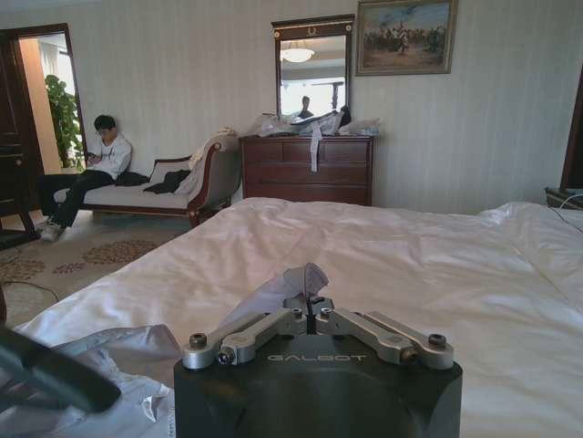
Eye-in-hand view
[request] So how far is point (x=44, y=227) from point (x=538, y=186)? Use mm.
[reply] 4513 mm
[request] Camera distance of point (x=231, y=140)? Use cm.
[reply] 311.7 cm
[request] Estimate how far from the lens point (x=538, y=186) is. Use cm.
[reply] 310.4 cm
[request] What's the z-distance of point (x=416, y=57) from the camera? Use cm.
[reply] 309.5 cm
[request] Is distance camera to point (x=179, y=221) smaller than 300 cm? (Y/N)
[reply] N
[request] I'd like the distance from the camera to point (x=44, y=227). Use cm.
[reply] 331.9 cm
